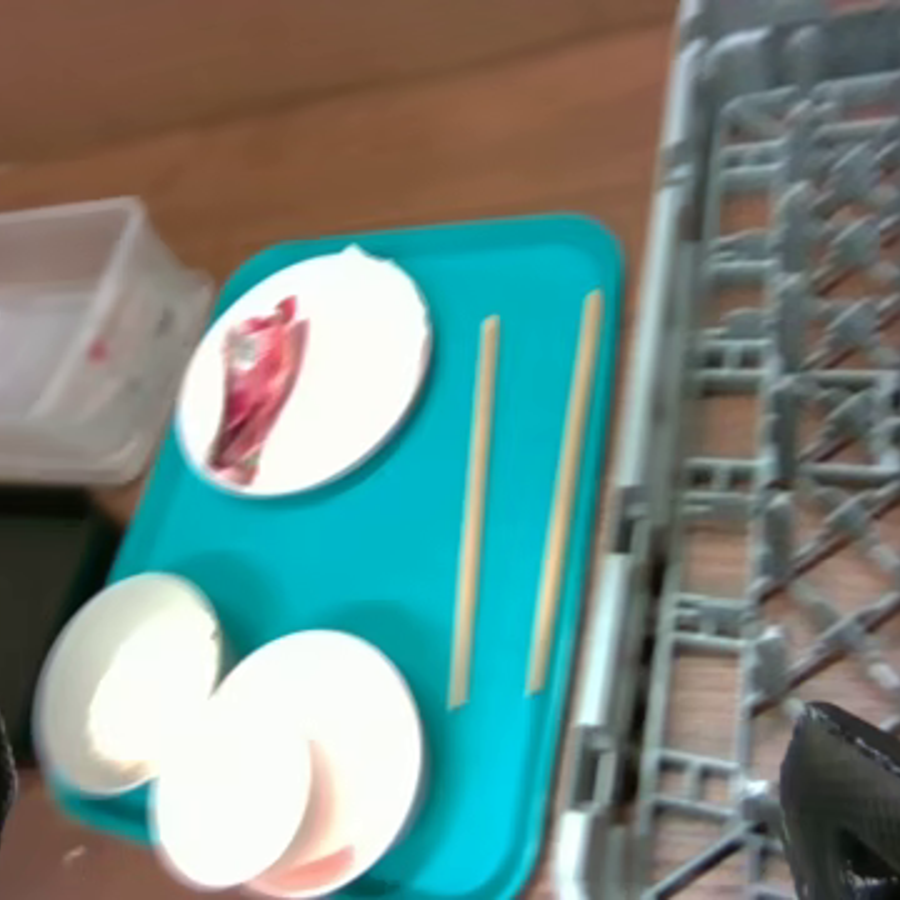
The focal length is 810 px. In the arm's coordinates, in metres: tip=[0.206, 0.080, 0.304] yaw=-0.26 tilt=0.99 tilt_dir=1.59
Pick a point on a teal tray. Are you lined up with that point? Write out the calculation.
Teal tray: at (331, 558)
Going straight down, the gripper lands at: (671, 852)
Gap right in the image ≈ -0.174 m
Gap up in the image ≈ 0.161 m
Image right, in the arm's axes = (cos(yaw), sin(yaw)) = (cos(-0.26), sin(-0.26)) = (0.966, -0.257)
Image up, in the arm's axes = (-sin(yaw), cos(yaw)) = (0.257, 0.966)
Move = gap right × image right + gap up × image up = -0.174 × (0.966, -0.257) + 0.161 × (0.257, 0.966) = (-0.127, 0.200) m
New position = tip + move = (0.206, 0.080) + (-0.127, 0.200) = (0.079, 0.280) m
Distance to move = √((-0.127)² + 0.200²) = 0.237 m
Lined up (within 0.02 m)? 0.237 ≥ 0.02, so no
